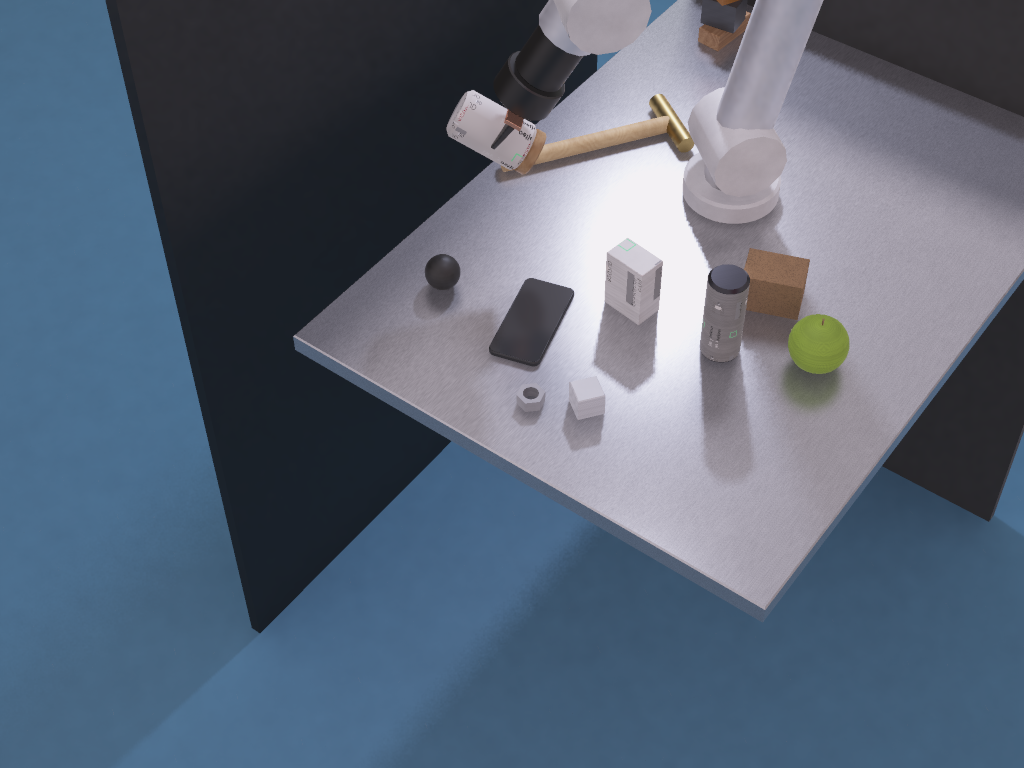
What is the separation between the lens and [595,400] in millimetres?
2016

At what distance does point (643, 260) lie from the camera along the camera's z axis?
2094 millimetres

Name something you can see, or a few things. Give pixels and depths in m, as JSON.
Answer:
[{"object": "can", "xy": [724, 312], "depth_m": 2.025}, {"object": "block", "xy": [587, 397], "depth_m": 2.013}]

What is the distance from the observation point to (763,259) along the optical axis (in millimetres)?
2139

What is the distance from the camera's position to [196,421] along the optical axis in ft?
10.55

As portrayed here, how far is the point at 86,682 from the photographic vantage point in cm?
282.0

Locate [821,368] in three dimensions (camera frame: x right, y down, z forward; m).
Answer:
(0.393, -0.020, 2.048)

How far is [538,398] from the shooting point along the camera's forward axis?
203.8cm

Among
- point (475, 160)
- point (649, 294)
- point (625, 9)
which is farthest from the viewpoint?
point (475, 160)

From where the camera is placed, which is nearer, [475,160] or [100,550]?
[475,160]

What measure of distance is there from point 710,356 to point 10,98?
242.1cm

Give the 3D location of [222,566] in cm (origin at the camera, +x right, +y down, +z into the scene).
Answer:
(-53.6, 33.8, 298.1)

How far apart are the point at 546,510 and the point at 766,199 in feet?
3.25

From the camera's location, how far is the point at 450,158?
2.67 m

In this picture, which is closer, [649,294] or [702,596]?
[649,294]

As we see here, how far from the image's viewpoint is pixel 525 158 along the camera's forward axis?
2110mm

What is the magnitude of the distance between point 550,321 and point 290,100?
0.48 metres

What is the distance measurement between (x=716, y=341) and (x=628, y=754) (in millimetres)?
944
